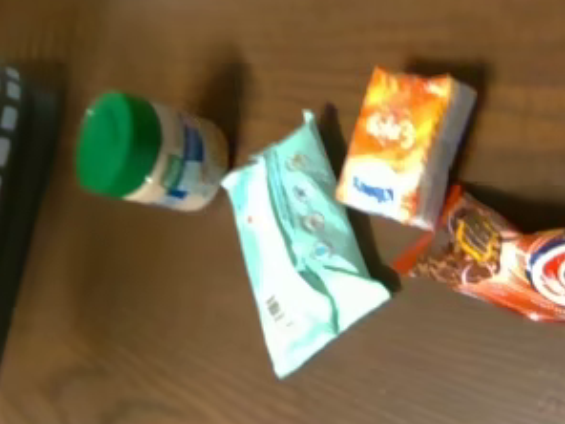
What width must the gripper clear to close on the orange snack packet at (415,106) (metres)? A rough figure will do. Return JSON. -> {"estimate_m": 0.05}
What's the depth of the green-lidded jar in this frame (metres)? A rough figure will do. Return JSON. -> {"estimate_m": 0.37}
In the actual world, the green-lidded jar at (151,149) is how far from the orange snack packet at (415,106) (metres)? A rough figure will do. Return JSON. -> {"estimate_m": 0.16}
